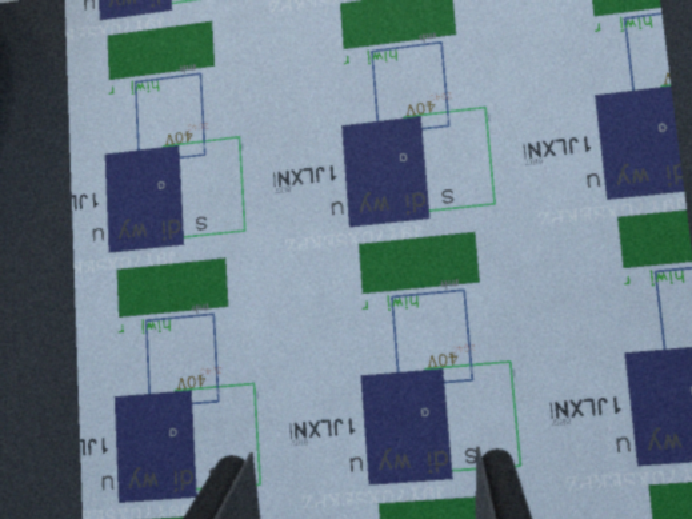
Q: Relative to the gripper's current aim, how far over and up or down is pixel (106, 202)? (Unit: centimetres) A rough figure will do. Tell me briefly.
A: Roughly 10cm to the left and 5cm up.
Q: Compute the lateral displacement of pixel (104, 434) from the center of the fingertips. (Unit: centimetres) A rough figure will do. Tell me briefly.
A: Just about 10cm to the left.
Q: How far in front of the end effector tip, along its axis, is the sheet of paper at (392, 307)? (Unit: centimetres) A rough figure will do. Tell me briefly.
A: Close to 9cm.
